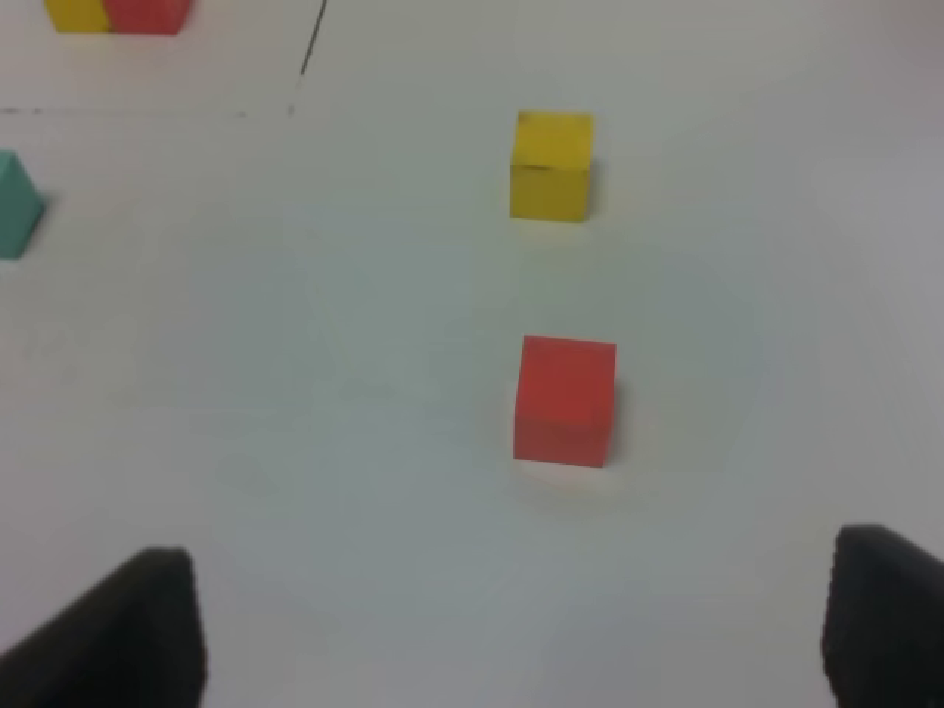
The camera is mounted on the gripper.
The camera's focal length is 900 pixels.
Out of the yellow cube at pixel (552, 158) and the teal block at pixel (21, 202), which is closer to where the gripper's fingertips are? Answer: the yellow cube
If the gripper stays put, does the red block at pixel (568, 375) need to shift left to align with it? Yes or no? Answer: yes
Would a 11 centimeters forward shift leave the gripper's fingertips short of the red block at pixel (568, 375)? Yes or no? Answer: yes
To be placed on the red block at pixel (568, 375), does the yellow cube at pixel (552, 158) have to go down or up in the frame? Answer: down
